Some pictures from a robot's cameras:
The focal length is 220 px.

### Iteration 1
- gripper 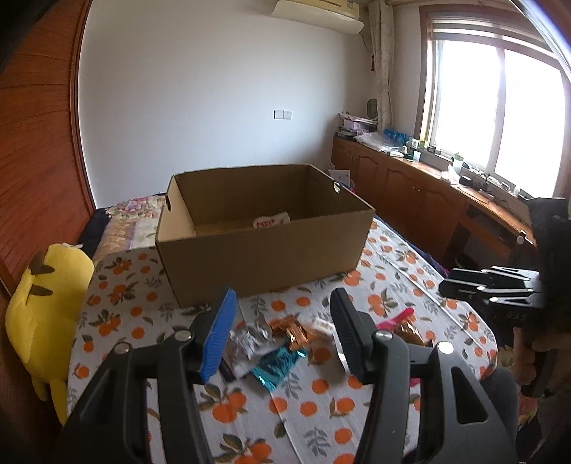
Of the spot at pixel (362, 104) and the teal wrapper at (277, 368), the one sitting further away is the spot at pixel (362, 104).
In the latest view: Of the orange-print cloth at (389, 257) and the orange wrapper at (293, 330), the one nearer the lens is the orange wrapper.

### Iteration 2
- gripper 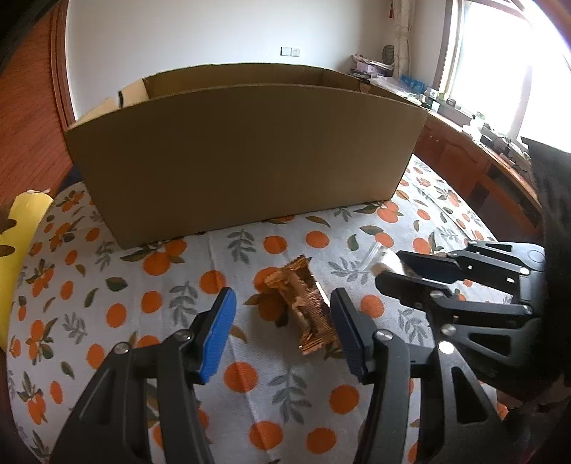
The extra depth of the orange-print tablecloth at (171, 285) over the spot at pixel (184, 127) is 4.0 centimeters.
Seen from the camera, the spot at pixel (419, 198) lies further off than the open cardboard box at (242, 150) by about 12.4 centimeters.
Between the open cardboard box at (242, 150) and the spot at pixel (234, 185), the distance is 3.0 centimeters.
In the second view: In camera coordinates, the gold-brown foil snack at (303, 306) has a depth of 13.1 centimeters.
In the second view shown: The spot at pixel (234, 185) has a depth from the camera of 15.8 centimeters.
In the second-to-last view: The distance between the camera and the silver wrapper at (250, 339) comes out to 23.9 centimeters.
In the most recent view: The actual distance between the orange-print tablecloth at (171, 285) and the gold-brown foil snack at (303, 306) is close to 10.0 centimeters.
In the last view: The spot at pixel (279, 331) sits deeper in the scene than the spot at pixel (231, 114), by 2.3 centimeters.
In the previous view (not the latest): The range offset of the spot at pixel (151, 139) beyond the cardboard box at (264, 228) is 126.8 centimeters.
